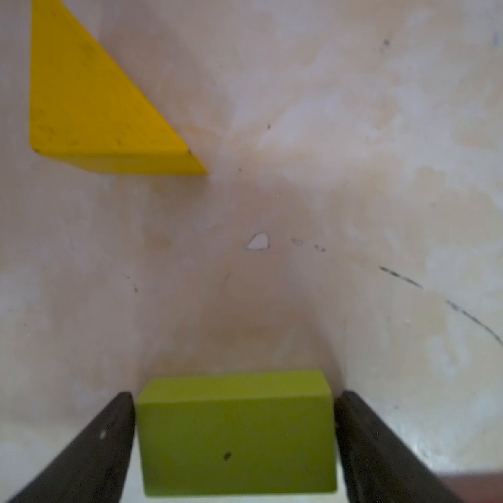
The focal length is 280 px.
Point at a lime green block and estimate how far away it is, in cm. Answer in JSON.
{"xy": [231, 434], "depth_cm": 8.6}
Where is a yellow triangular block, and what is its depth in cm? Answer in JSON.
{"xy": [97, 124], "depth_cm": 7.0}
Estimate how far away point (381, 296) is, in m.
0.09
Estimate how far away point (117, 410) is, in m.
0.08
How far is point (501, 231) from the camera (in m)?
0.09
